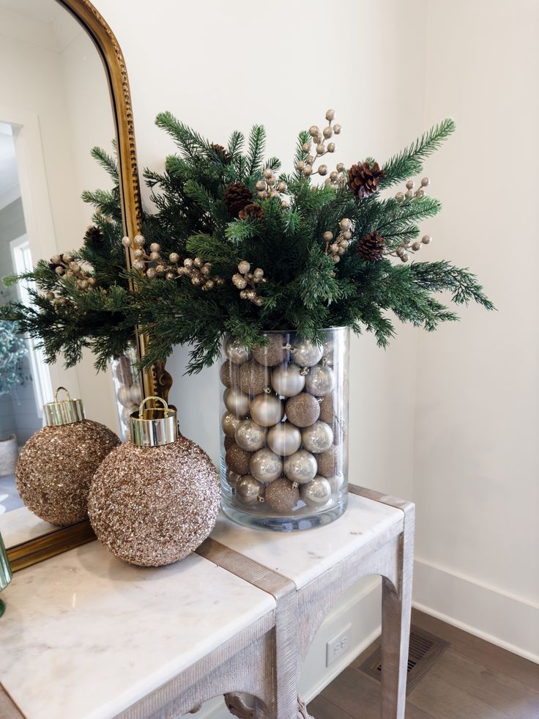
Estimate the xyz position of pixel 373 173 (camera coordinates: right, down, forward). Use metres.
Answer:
(0.14, -0.26, 0.65)

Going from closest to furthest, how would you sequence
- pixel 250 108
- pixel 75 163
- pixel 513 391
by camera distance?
1. pixel 75 163
2. pixel 250 108
3. pixel 513 391

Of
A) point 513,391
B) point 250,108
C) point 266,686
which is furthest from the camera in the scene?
point 513,391

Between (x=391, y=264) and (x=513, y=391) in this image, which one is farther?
(x=513, y=391)

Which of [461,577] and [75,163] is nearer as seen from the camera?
[75,163]

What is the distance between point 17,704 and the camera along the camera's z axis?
0.47 meters

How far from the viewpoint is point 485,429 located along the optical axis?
1.55 m

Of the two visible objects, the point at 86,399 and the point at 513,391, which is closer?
the point at 86,399

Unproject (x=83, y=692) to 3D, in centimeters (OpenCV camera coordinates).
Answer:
(-19, 34, 47)

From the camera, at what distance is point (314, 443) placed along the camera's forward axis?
0.77 m

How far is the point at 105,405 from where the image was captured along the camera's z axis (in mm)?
851

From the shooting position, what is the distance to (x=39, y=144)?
73 cm

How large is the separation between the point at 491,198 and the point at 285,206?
109cm

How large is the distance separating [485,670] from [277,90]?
180cm

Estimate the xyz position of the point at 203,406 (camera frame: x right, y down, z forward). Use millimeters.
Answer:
(-148, 106, 1061)

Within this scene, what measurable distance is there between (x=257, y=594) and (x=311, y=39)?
127cm

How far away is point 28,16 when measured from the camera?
70 cm

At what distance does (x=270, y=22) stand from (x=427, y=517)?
5.36ft

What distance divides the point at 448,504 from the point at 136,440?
1.37m

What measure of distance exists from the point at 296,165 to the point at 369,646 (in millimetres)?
1612

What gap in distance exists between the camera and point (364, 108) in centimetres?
138

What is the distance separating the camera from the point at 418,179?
63.6 inches

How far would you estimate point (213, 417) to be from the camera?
3.56 ft
